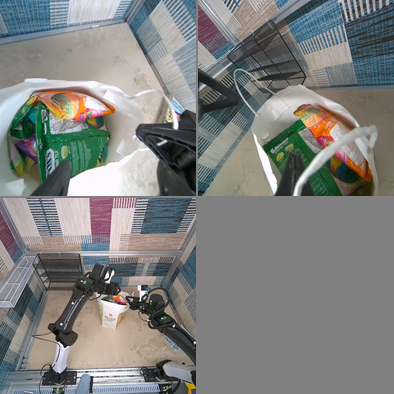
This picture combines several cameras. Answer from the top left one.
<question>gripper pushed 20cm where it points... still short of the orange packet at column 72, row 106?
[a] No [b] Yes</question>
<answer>a</answer>
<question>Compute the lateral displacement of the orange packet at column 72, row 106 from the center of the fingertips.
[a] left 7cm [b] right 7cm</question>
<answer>a</answer>
